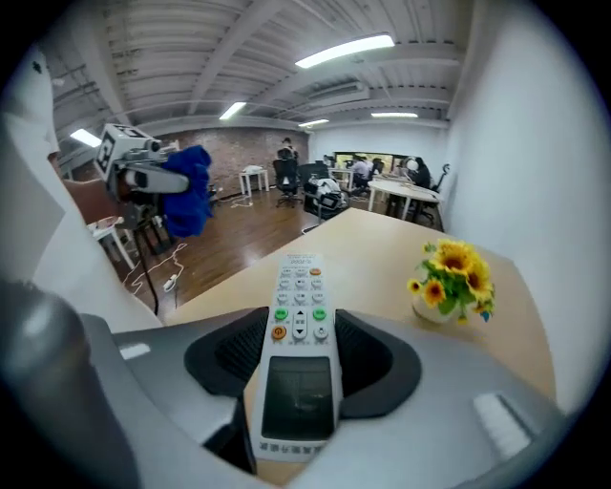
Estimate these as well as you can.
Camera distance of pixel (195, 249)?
1.75 meters
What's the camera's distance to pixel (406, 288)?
0.32 meters
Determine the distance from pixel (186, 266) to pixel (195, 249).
0.39 meters
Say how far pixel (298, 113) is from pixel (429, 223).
4.81 meters
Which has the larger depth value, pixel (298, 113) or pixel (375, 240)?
pixel (298, 113)
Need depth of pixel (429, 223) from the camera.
2.18 meters
